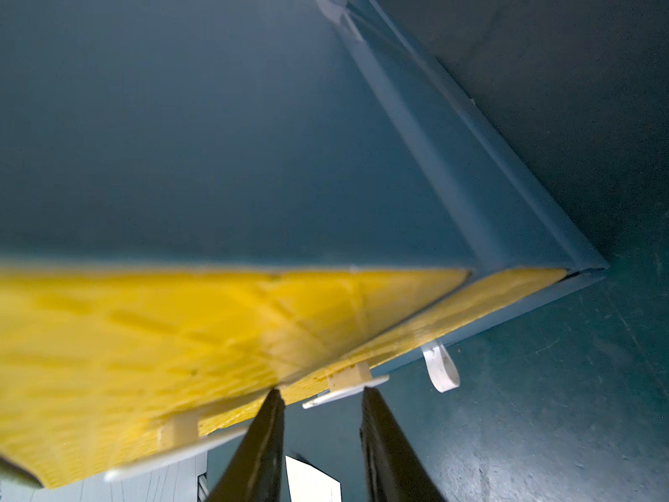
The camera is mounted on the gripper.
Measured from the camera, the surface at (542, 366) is 180 millimetres away.
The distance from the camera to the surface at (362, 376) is 117 millimetres.
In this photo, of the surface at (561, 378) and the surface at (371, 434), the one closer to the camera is the surface at (371, 434).
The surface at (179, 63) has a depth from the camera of 46 millimetres.
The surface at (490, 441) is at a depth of 198 millimetres.
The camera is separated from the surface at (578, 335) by 169 millimetres.
